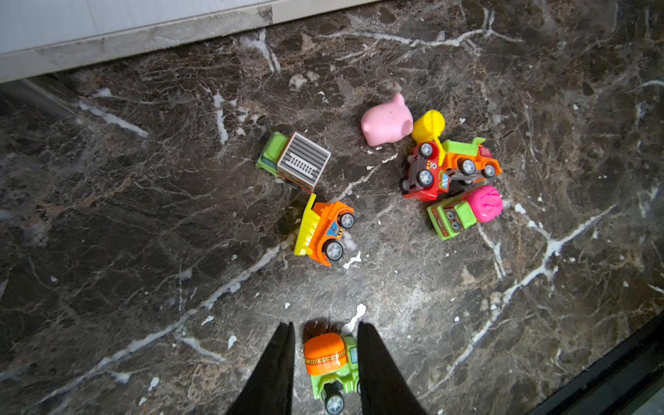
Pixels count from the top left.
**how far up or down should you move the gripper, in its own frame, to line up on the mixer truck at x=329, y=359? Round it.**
Down: 7 cm.

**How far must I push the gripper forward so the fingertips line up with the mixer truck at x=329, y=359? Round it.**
Approximately 3 cm.

